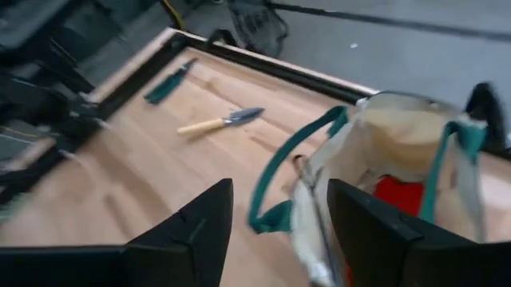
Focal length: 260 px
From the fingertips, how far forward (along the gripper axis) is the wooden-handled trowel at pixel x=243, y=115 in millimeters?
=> 389 mm
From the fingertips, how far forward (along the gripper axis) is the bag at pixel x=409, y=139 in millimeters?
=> 157 mm
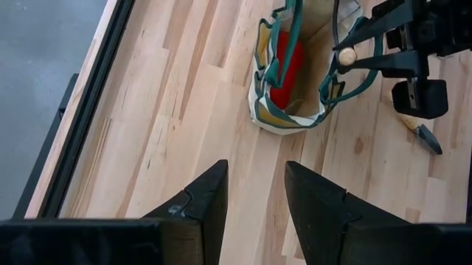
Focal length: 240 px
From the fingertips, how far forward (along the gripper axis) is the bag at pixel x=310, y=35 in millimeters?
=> 354 mm
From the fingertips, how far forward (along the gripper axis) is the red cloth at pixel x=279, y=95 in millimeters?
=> 315 mm
